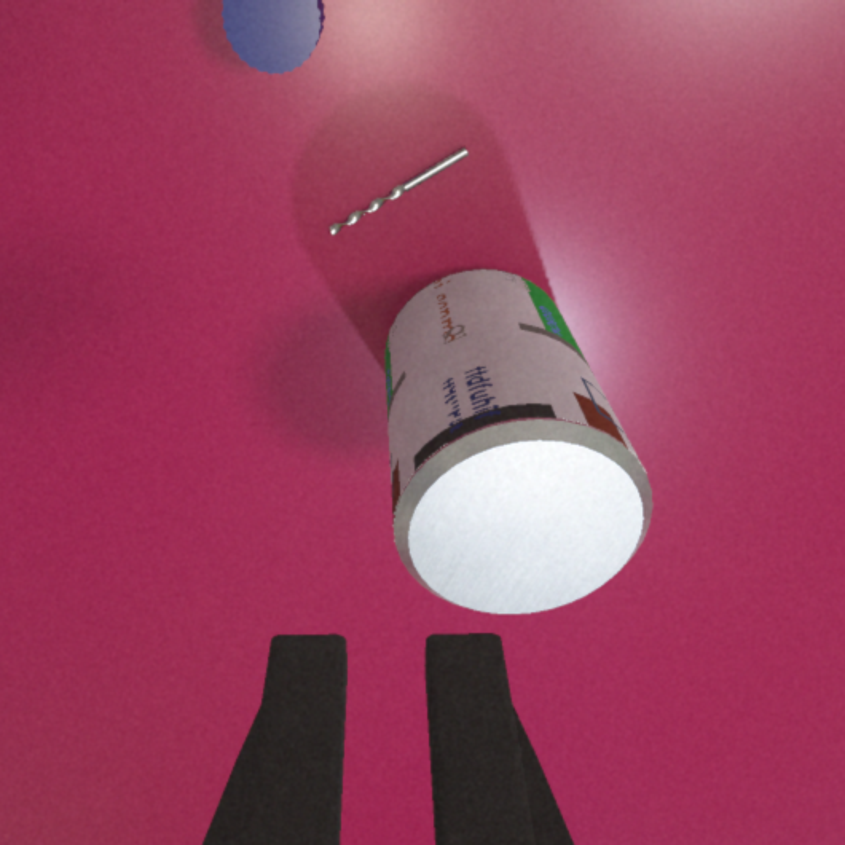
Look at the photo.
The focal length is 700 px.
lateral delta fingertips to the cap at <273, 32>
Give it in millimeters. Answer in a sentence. With respect to the gripper tips, the lateral displacement of the cap at <273, 32> is 31 mm left.
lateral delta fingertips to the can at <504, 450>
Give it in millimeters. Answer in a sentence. With respect to the gripper tips, the lateral displacement of the can at <504, 450> is 31 mm right.
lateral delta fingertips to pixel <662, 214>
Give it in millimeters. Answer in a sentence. With respect to the gripper tips, the lateral displacement of pixel <662, 214> is 103 mm right.
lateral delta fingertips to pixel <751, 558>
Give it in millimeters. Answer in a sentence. With respect to the gripper tips, the lateral displacement of pixel <751, 558> is 191 mm right.
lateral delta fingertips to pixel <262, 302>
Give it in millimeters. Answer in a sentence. With respect to the gripper tips, the lateral displacement of pixel <262, 302> is 47 mm left.
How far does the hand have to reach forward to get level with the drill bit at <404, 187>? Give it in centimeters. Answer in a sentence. The drill bit at <404, 187> lies ahead of the gripper tips, along the gripper axis, by 19.3 cm.
